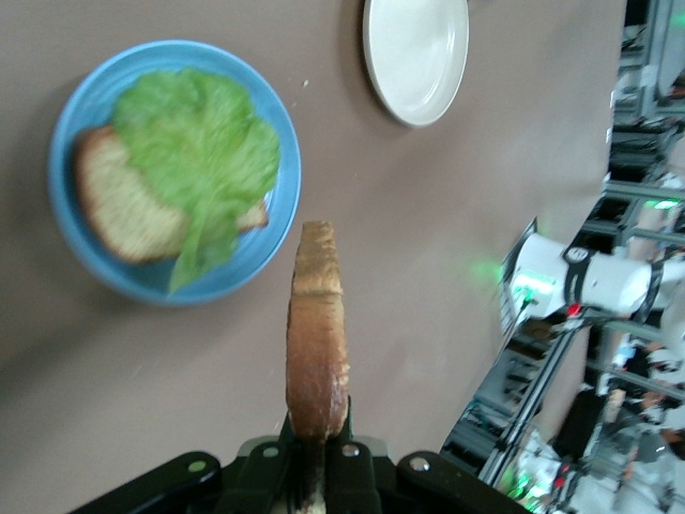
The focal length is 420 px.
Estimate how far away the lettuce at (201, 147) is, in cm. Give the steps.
Actual size: about 14.8 cm
Edges: (176, 73), (235, 248)
Apparent size = sqrt((235 - 176)^2 + (248 - 73)^2) = 185 px
Depth = focal length * actual size / apparent size = 420 * 14.8 / 185 = 33.6 cm
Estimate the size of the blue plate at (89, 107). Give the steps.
Actual size: about 20.6 cm
Edges: (174, 40), (174, 304)
Apparent size = 304 - 40 = 264 px
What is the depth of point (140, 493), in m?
0.10
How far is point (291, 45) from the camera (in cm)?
40.1
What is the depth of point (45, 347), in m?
0.31
